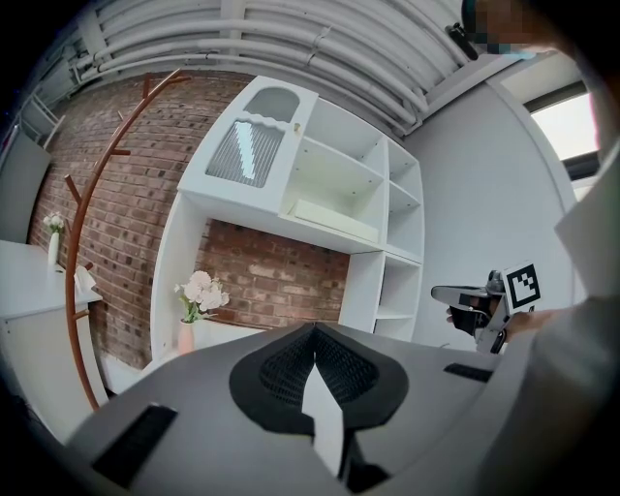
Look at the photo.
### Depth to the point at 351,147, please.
75.1 cm

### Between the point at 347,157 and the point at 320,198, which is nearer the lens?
the point at 347,157

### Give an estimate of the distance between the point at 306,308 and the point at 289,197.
56.0 cm

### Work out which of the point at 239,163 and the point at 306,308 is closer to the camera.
the point at 239,163

